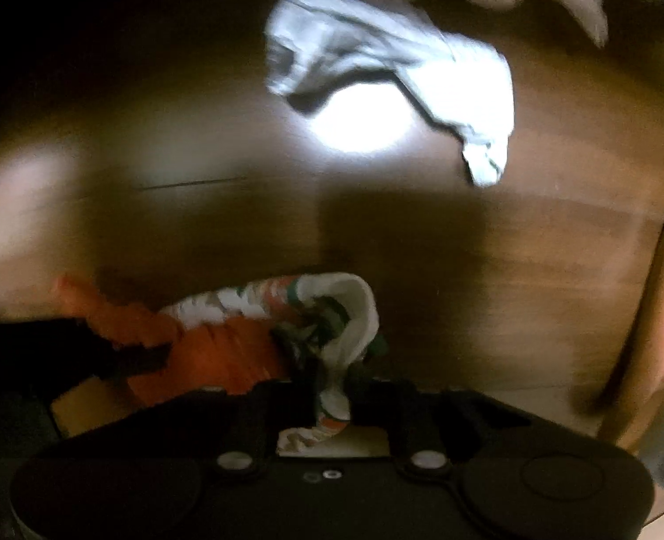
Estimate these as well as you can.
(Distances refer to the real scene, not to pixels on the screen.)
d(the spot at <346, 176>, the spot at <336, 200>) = 0.6 inches
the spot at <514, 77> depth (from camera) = 5.5 inches
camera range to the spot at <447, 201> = 6.6 inches
